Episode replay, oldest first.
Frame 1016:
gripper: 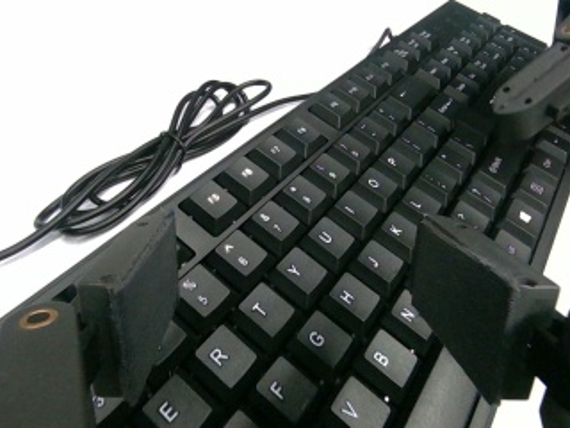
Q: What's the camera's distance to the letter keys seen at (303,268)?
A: 13.2 cm
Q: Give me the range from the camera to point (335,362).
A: 11.6 cm
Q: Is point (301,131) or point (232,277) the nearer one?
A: point (232,277)
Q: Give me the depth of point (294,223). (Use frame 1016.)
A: 14.3 cm
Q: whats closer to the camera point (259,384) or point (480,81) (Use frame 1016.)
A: point (259,384)
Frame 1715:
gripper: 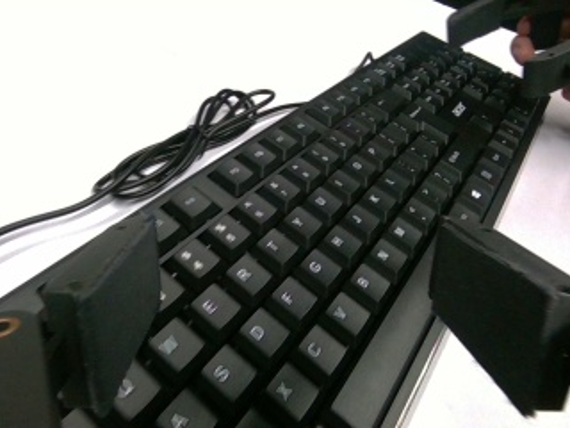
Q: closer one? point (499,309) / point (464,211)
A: point (499,309)
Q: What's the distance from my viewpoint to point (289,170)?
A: 19.5 cm
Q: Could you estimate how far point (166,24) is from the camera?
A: 31.3 cm
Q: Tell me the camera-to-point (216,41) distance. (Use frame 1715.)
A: 30.9 cm
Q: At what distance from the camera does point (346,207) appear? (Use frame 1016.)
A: 15.4 cm
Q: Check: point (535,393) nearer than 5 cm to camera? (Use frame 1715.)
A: no
